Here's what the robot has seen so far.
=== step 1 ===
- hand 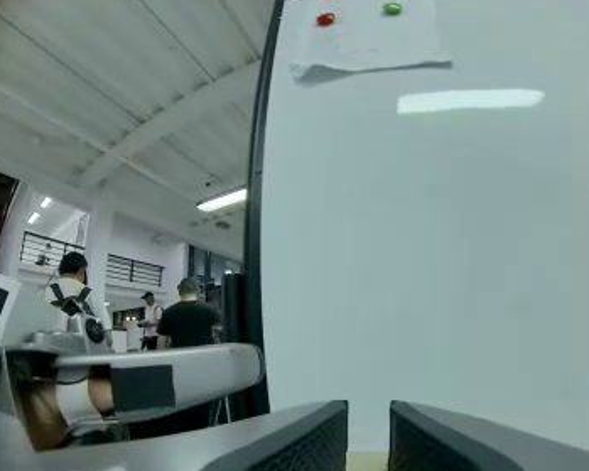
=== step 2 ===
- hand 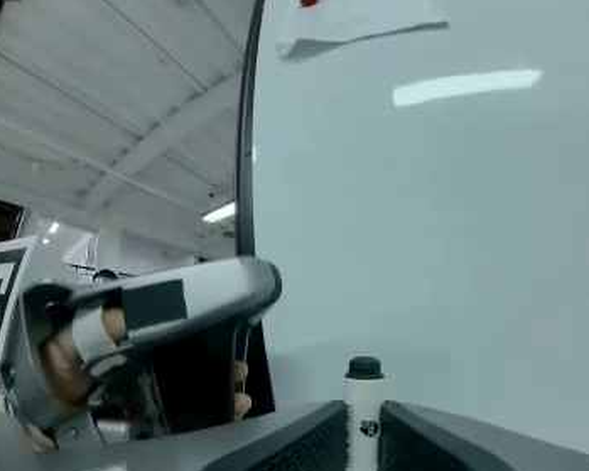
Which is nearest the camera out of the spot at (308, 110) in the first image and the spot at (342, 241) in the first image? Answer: The spot at (342, 241) in the first image.
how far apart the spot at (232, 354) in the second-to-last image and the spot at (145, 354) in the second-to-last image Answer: Approx. 40mm.
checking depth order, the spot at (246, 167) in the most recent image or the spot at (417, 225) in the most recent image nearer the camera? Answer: The spot at (417, 225) in the most recent image.
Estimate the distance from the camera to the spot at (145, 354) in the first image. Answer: Approx. 104mm.
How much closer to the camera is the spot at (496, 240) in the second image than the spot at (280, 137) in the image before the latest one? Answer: 149mm.
